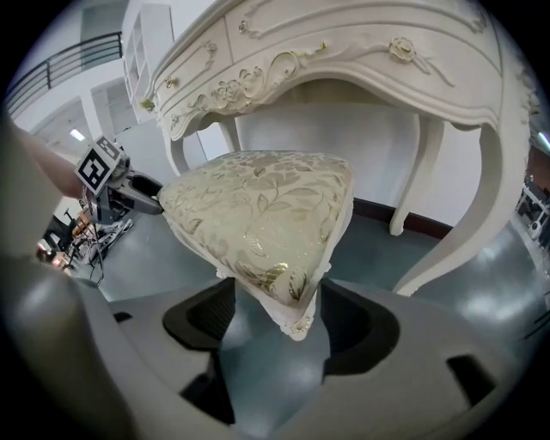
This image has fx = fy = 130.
distance to point (259, 311) minus distance to point (349, 314): 34 cm
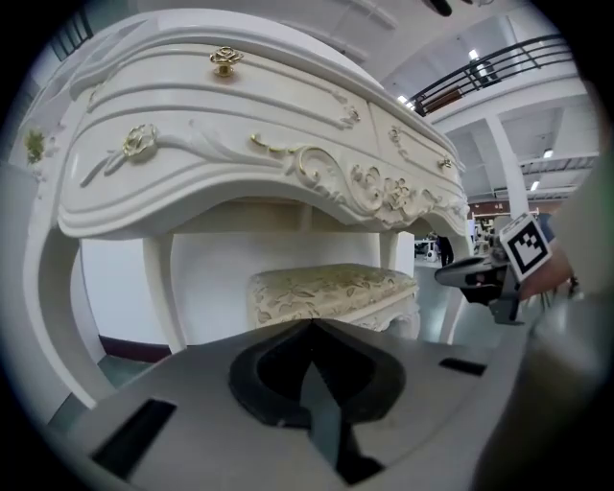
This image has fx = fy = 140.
distance to point (402, 265) minus distance to point (216, 235): 43 cm
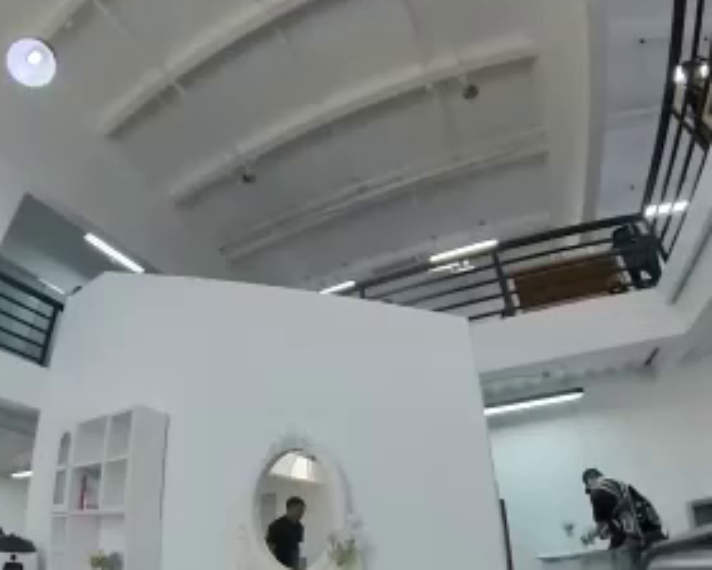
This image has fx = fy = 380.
distance to point (259, 143) minus distance to point (345, 515): 388 cm
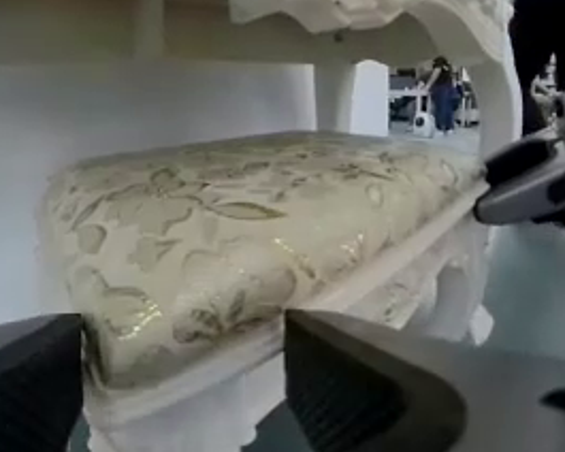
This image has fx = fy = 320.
distance to point (280, 67) minus distance to point (305, 5): 52 cm
